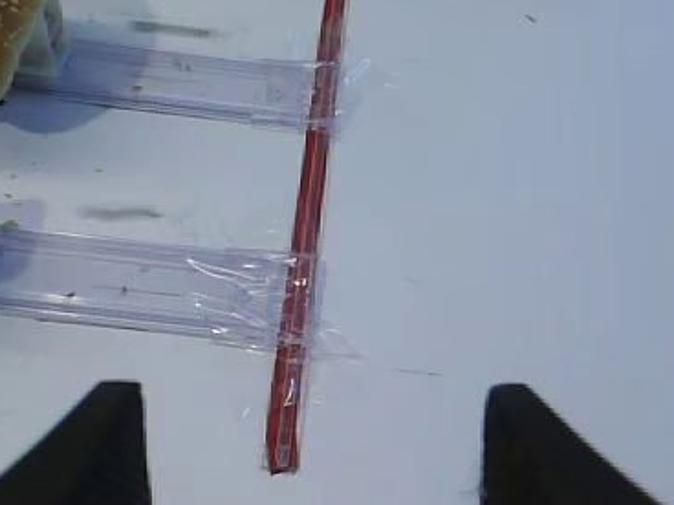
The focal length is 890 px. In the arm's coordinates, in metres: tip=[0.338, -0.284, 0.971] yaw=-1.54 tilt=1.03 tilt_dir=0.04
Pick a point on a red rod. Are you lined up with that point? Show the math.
Red rod: pixel (317, 160)
Where the gripper would land if it went straight down: below the image
Offset right in the image ≈ 0.001 m
Offset up in the image ≈ 0.183 m
Image right, in the arm's axes = (cos(yaw), sin(yaw)) = (cos(-1.54), sin(-1.54)) = (0.031, -1.000)
Image up, in the arm's axes = (-sin(yaw), cos(yaw)) = (1.000, 0.031)
Move = offset right · image right + offset up · image up = 0.001 · (0.031, -1.000) + 0.183 · (1.000, 0.031) = (0.183, 0.005) m
New position = tip + move = (0.338, -0.284) + (0.183, 0.005) = (0.521, -0.279) m
Distance to move = √(0.183² + 0.005²) = 0.183 m
Lined up (within 0.02 m)? 0.183 ≥ 0.02, so no
